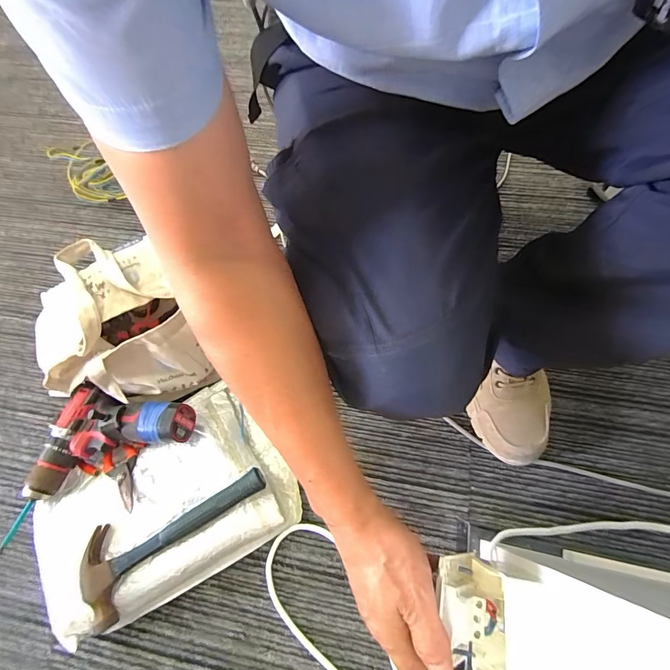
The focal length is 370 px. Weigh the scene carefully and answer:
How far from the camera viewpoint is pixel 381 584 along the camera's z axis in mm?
267

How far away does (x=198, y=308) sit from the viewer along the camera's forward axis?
0.240 metres

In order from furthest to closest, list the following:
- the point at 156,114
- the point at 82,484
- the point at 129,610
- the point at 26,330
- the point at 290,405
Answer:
the point at 26,330
the point at 82,484
the point at 129,610
the point at 290,405
the point at 156,114

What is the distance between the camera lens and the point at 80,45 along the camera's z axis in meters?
0.154

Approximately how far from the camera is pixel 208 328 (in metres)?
0.247

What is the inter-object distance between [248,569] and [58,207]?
0.793 metres

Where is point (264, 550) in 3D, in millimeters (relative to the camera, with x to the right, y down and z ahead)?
(-96, 291, 495)

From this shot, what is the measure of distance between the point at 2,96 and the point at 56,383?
3.044 feet

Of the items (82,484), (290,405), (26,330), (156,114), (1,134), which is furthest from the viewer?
(1,134)

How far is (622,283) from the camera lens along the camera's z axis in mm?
300

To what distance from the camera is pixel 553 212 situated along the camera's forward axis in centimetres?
68.8

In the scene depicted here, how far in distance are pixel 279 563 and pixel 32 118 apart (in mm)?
1149

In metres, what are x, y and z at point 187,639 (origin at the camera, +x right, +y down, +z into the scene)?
(-0.187, 0.384, 0.463)

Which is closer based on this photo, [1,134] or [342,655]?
[342,655]

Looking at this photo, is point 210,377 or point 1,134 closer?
point 210,377

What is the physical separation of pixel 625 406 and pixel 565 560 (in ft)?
0.863

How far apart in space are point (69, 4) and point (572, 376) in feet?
2.147

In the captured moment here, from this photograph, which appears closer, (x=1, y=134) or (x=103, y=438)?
(x=103, y=438)

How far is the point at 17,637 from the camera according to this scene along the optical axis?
471mm

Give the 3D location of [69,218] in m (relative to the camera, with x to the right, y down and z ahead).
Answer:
(-0.547, -0.240, 0.756)

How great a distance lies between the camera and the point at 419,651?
267mm

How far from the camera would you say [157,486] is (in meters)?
0.484

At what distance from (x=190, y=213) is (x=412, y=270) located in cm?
15.1
